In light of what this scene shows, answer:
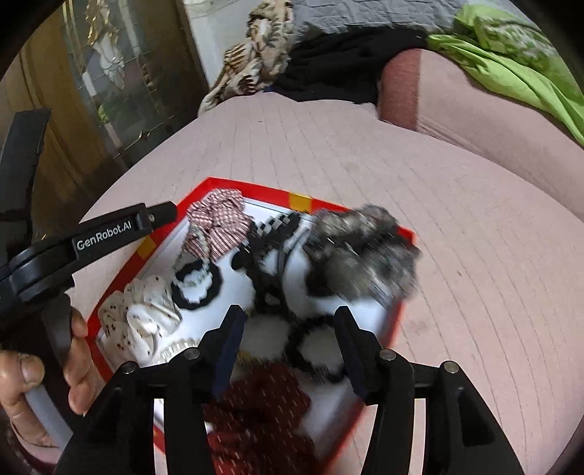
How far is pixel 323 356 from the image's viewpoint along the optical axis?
15.4 centimetres

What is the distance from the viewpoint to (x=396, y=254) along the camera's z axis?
0.150 meters

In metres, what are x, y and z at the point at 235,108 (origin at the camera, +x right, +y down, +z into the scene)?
(-0.157, -0.421, 0.549)

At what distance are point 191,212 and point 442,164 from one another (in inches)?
15.50

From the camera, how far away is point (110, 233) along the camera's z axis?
0.081 m

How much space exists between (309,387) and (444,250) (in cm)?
19.3

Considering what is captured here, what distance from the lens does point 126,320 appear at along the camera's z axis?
0.547 feet

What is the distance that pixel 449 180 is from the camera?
0.885ft

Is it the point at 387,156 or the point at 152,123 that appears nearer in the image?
the point at 387,156

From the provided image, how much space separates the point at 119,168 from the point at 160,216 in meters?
0.888

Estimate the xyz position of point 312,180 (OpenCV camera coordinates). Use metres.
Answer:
(0.032, -0.098, 0.296)

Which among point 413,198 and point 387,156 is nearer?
point 413,198

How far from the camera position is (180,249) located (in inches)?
9.35

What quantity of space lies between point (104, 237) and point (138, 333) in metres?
0.117

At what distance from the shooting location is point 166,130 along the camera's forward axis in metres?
0.813

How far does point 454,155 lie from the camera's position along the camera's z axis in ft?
1.038

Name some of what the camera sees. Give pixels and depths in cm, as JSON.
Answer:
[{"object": "grey scrunchie", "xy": [364, 252], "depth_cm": 15.9}]

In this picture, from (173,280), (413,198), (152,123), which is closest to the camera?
(173,280)
